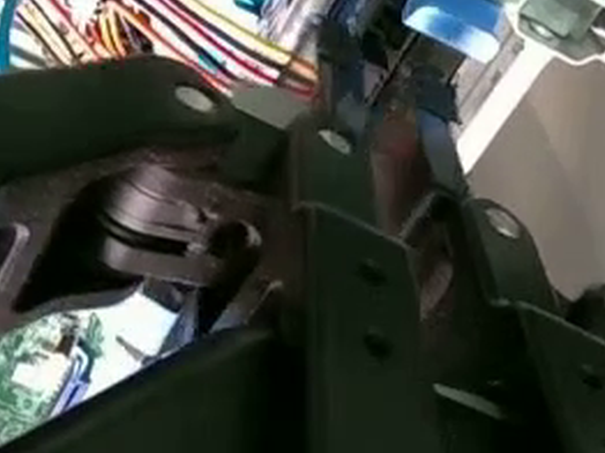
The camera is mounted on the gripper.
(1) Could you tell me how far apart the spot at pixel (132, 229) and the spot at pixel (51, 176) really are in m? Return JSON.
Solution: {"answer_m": 0.019}
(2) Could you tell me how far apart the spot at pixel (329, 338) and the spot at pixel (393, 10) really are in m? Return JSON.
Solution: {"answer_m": 0.094}
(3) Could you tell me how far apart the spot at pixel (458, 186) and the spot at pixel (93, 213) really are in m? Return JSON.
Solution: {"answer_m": 0.055}
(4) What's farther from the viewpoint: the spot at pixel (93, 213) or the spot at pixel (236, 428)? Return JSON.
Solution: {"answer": "spot at pixel (93, 213)"}
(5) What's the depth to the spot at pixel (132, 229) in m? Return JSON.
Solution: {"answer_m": 0.107}
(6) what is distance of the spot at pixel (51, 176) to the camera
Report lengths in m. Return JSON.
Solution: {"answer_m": 0.088}
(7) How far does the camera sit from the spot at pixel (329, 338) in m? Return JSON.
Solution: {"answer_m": 0.082}
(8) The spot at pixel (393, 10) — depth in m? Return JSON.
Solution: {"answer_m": 0.161}
